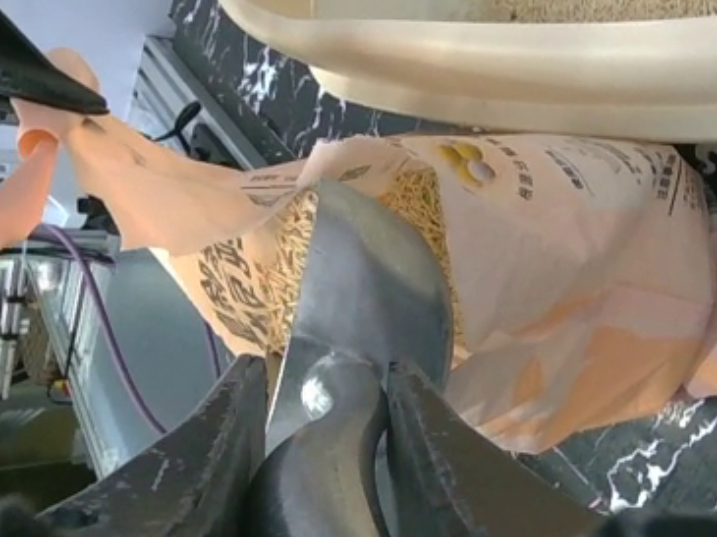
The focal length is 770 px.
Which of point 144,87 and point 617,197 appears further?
point 144,87

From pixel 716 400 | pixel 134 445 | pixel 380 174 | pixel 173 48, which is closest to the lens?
pixel 380 174

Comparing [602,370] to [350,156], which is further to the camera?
[602,370]

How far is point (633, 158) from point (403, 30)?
0.342 ft

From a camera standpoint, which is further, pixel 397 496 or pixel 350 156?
pixel 350 156

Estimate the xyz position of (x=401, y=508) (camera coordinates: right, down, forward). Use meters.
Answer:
(0.006, 0.034, 0.109)

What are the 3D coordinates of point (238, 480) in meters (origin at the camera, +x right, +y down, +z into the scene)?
(-0.015, 0.027, 0.096)

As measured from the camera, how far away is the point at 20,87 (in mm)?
261

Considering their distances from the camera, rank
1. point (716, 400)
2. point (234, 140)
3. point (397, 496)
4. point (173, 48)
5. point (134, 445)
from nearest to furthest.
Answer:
point (397, 496) → point (716, 400) → point (234, 140) → point (173, 48) → point (134, 445)

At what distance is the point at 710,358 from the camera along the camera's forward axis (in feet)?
1.030

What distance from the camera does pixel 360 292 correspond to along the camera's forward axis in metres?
0.171

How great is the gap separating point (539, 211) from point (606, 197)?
0.121ft

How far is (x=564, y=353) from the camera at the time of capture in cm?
25.9

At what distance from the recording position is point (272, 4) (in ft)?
1.389

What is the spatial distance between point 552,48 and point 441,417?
21.0 centimetres

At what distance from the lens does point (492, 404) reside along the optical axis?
0.245 meters

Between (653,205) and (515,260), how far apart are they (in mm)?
79

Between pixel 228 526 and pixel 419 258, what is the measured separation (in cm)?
10.8

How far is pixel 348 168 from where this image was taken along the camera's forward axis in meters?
0.214

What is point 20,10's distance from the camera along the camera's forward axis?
2.767 ft

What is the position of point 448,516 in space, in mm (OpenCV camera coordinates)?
(9, 25, 76)

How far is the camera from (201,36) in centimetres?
81.7

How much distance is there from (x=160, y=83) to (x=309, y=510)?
0.868 m
